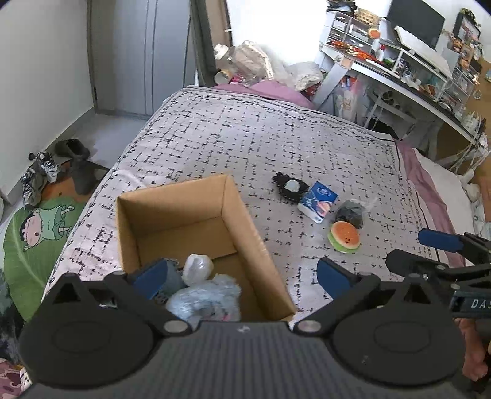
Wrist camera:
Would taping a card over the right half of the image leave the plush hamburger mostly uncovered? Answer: No.
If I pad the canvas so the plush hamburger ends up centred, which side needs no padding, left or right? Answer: Left.
